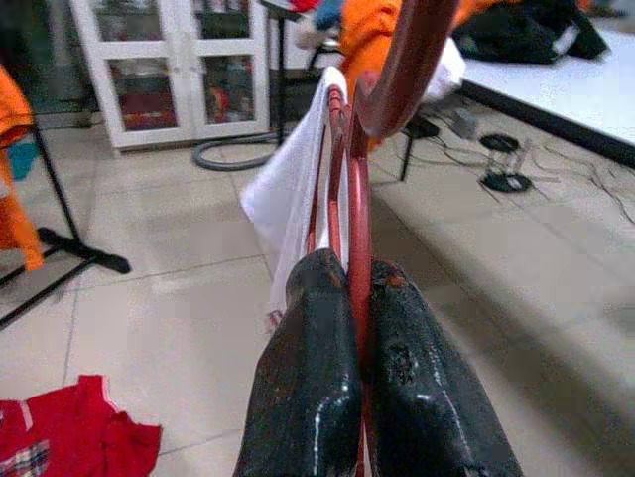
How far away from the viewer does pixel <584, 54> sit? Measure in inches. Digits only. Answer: 26.4
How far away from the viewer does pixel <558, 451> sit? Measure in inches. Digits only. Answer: 32.3
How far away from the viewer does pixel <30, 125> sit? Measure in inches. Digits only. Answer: 31.5
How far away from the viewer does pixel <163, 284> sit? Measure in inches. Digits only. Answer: 45.3
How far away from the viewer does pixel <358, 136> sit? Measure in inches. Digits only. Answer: 3.0
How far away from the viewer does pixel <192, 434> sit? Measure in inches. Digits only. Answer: 32.4
